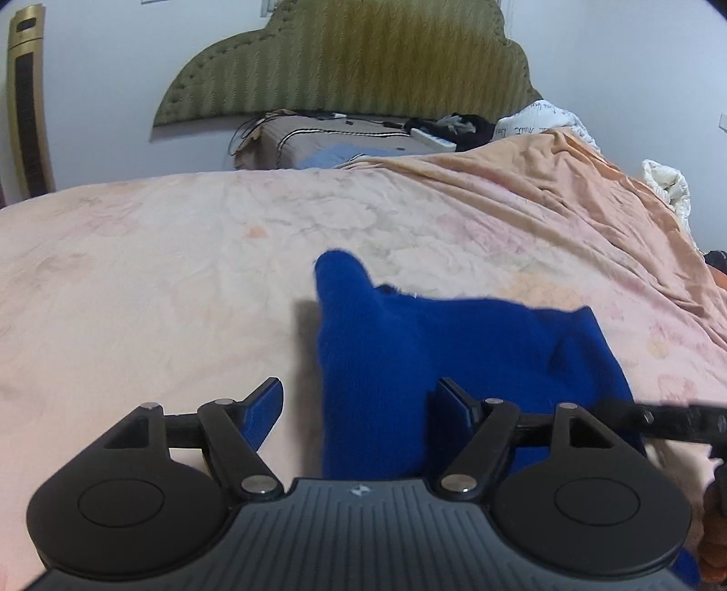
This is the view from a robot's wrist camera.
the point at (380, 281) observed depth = 11.4 inches
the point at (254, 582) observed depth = 1.4 inches
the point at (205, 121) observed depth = 39.3 inches
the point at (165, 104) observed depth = 34.4 inches
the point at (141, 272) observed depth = 10.2 inches
